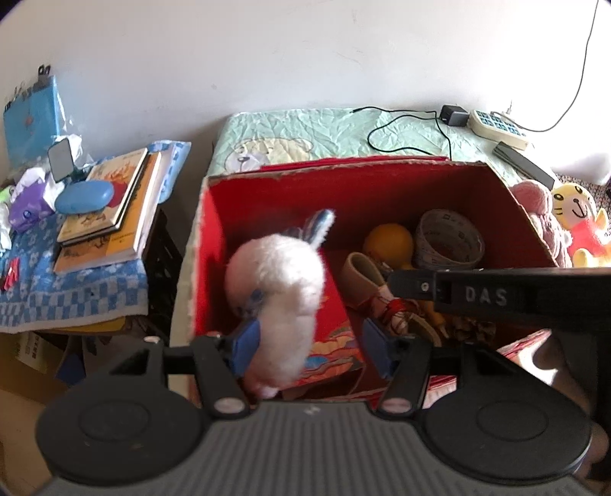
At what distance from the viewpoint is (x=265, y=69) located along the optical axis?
50.4cm

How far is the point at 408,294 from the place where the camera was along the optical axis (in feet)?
0.533

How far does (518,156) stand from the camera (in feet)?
1.668

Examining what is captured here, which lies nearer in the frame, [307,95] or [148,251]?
[148,251]

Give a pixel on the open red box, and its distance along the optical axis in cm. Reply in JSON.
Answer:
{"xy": [344, 168], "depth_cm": 24.8}

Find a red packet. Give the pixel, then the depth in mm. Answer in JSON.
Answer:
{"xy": [332, 336], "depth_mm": 238}

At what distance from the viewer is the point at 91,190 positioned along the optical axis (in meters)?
0.354

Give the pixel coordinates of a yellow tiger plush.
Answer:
(577,214)

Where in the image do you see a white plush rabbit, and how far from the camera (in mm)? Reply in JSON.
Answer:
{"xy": [279, 298], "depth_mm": 186}

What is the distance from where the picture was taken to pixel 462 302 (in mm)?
103

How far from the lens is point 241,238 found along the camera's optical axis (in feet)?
0.963

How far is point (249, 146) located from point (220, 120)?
0.582 ft

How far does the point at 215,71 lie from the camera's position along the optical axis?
48.8 cm

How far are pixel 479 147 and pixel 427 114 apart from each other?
155mm

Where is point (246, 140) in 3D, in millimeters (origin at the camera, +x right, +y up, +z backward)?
(-134, 220, -506)

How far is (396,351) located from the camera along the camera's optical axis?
0.325 ft

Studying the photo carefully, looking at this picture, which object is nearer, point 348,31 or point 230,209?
point 230,209

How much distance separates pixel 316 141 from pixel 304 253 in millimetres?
362

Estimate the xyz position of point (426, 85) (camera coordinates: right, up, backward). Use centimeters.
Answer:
(26.5, 40.4, -55.6)

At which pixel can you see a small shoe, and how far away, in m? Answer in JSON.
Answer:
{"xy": [363, 271], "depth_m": 0.283}

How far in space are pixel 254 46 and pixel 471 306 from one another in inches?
23.68

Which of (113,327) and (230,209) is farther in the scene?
(113,327)

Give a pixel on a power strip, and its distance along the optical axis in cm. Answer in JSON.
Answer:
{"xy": [497, 126], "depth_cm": 54.1}
